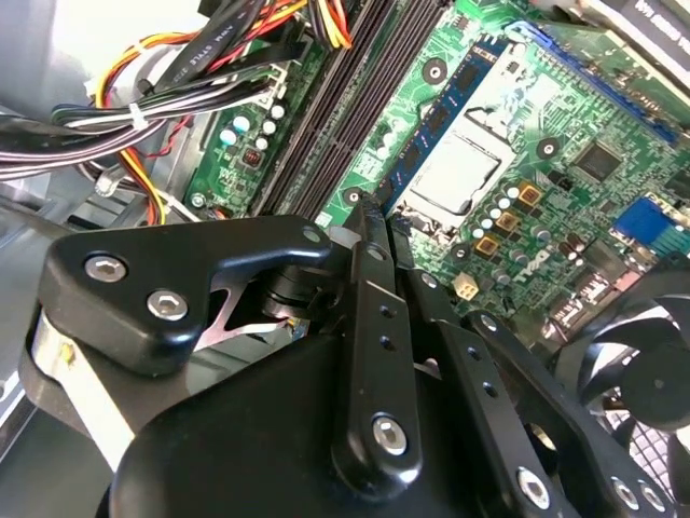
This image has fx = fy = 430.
Operator: From this vantage point, how far off is the processor socket at pixel (x=452, y=178) (cm)?
Robot: Around 22.5 centimetres
Operator: I'm checking: the spot at (x=364, y=123) further than 30 centimetres from the camera? Yes or no?
Robot: No
Operator: In terms of distance from the camera, does the spot at (x=366, y=409) exceed the spot at (x=122, y=97)? Yes or no?
Robot: No
